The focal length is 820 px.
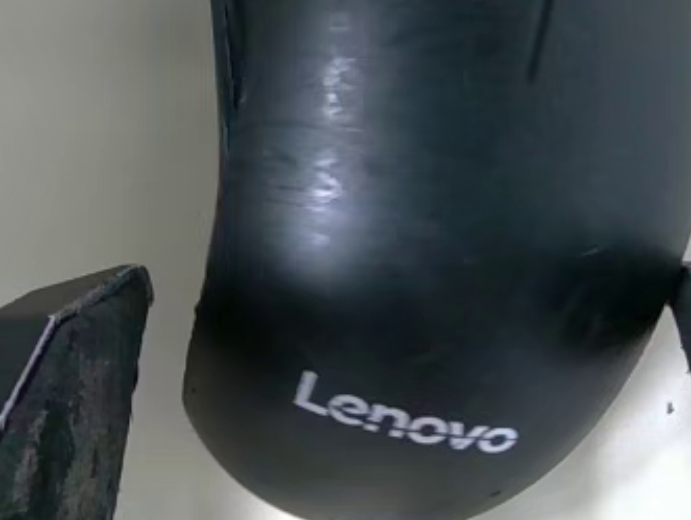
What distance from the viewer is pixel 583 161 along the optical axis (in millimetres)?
88

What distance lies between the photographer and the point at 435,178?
0.084 meters

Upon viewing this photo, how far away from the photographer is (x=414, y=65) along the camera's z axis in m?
0.084

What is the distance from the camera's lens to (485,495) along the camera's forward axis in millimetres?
96

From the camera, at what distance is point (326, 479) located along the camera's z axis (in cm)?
9.4

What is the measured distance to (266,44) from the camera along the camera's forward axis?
0.090m

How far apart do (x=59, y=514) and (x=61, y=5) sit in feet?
0.262

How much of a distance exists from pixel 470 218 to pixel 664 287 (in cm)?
3.1

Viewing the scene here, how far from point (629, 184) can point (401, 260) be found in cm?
2.8

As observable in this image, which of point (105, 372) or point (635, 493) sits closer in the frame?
point (105, 372)

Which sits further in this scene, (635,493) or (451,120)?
(635,493)

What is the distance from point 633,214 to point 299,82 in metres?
0.040

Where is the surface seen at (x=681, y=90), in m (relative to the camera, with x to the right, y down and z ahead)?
(0.039, -0.020, 0.094)

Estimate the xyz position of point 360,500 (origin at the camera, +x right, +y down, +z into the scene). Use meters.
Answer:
(0.001, 0.028, 0.095)

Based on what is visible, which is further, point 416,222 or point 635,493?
point 635,493

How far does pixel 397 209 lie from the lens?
0.084 m

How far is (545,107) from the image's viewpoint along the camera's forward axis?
0.086 m

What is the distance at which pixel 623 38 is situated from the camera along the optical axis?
0.290 ft

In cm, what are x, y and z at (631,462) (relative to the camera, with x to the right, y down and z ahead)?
(4.0, 2.8, 11.3)
